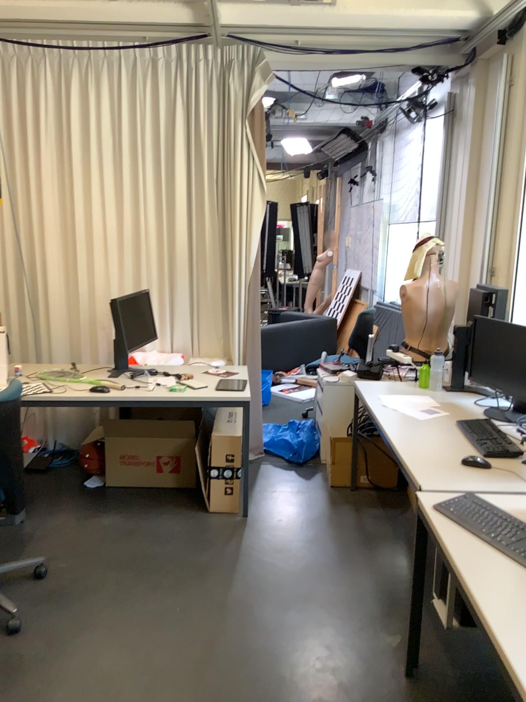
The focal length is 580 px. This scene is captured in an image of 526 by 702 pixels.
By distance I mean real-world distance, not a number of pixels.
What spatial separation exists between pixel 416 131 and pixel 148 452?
11.1 feet

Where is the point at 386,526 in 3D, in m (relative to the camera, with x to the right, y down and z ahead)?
(0.70, 1.03, 3.28)

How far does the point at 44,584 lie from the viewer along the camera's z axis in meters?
2.68

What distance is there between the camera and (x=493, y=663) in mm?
2141

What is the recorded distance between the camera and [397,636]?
2.39m

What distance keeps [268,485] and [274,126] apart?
2852 mm

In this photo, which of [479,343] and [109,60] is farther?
[109,60]

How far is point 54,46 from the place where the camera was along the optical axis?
3764 millimetres

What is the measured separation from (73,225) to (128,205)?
1.32ft

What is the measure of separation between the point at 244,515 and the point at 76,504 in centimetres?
101

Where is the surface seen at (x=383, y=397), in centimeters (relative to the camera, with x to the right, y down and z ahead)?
(70, 31, 333)

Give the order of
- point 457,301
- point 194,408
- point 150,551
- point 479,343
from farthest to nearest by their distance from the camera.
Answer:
point 457,301 > point 194,408 > point 479,343 > point 150,551

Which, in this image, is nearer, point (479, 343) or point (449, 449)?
point (449, 449)

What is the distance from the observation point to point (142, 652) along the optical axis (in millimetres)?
2270

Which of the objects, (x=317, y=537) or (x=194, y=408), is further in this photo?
(x=194, y=408)

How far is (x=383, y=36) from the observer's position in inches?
148

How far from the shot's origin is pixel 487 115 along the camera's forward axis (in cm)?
374

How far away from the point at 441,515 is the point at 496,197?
2563mm

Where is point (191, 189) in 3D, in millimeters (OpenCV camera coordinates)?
(-495, -1086, 4113)

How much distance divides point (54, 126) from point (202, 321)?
1668mm

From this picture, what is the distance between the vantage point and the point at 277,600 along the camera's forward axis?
261 centimetres

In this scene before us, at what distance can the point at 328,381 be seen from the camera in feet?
13.9

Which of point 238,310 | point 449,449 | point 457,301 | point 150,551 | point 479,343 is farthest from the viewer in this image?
point 238,310
